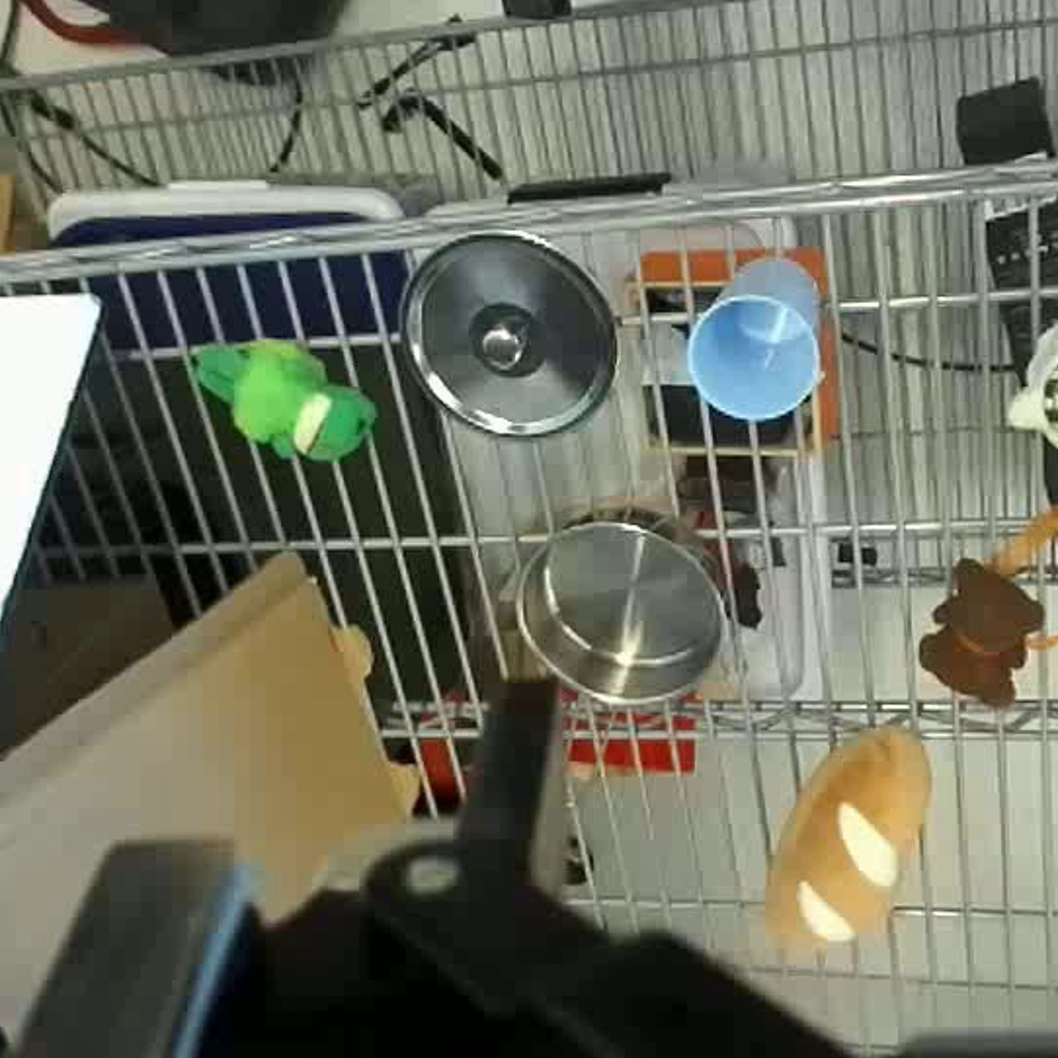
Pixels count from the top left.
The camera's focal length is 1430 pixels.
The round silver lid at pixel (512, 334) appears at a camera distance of 594mm.
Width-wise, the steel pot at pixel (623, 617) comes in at 91mm.
